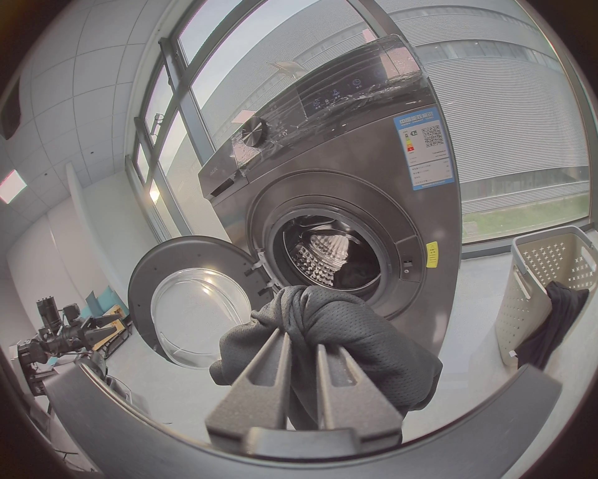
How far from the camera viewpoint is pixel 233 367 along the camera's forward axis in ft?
0.249

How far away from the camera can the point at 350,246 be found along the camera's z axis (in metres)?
0.659

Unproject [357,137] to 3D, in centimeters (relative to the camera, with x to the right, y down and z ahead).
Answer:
(8.8, -15.4, 21.2)

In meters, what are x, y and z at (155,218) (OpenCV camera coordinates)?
(-3.138, -0.443, 2.798)

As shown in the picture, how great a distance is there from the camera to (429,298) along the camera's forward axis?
0.277 meters

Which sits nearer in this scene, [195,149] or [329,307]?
[329,307]

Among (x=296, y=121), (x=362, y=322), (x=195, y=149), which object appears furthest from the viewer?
(x=195, y=149)

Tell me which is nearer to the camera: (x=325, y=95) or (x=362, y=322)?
(x=362, y=322)

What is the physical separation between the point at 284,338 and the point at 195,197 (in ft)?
7.161

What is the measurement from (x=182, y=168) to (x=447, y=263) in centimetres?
240.1

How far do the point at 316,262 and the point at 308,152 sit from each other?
544 mm

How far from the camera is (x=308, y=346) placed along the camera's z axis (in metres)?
0.075

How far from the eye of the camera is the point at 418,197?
0.212 metres

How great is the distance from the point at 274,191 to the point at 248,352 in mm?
312

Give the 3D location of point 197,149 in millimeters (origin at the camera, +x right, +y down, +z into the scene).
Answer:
(-868, -762, 1129)

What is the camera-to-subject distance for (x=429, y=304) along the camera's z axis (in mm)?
284

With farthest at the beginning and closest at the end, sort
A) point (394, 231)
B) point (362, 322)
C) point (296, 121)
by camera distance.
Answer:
point (394, 231), point (296, 121), point (362, 322)

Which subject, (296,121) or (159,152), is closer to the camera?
(296,121)

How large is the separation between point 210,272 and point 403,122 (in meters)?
0.527

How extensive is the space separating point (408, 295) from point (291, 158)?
0.377 meters

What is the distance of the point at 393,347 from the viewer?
0.200 ft

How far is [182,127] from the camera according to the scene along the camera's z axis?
50.48 inches

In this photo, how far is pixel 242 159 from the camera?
32.2cm
